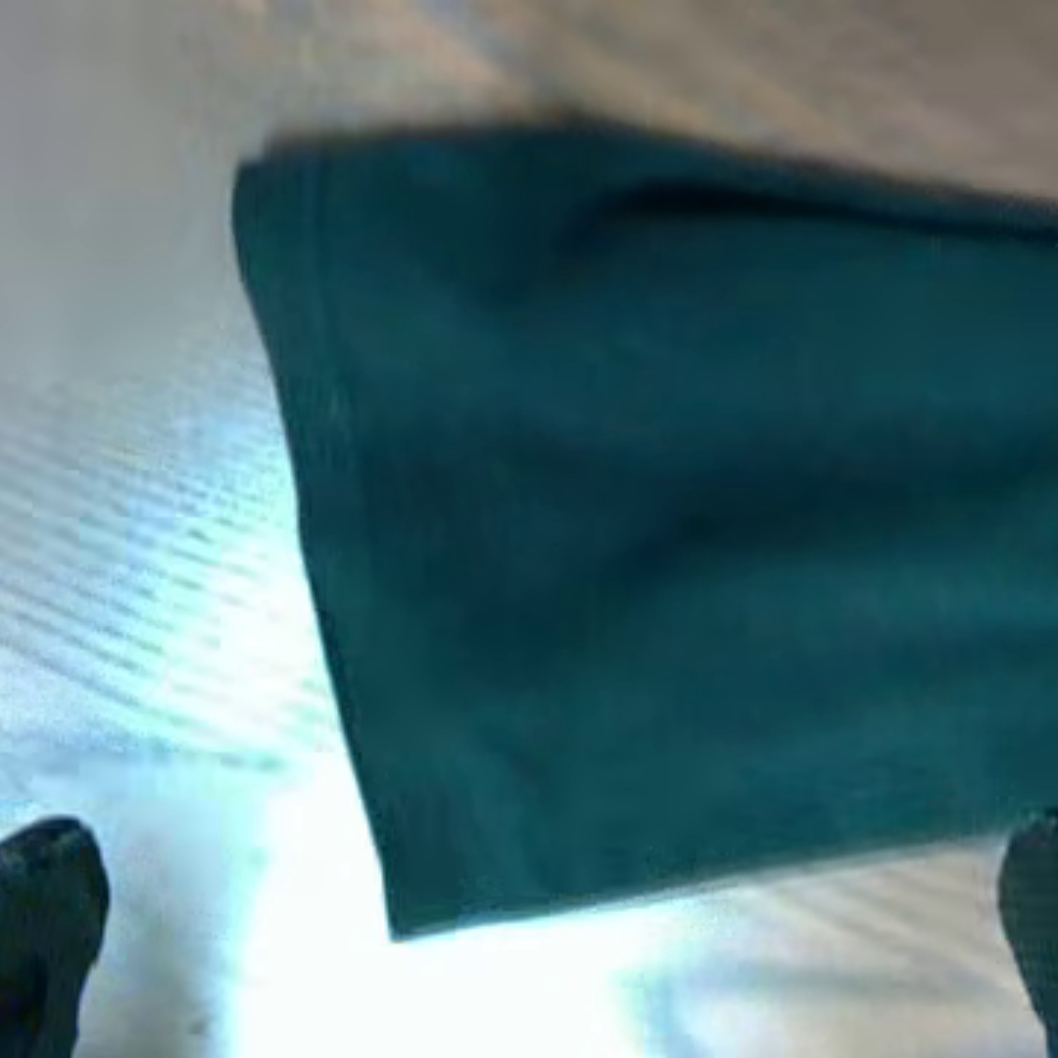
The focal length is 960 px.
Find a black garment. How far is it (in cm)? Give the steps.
Position in the image: (886, 512)
Endpoints: (857, 179), (934, 836)
Size in the image = sqrt((934 - 857)^2 + (836 - 179)^2) = 661 px
Physical size: about 17.8 cm
Distance = focal length * physical size / size in the image = 960 * 17.8 / 661 = 25.9 cm
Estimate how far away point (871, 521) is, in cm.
24.1
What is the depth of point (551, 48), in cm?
21.9
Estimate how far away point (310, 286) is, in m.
0.23
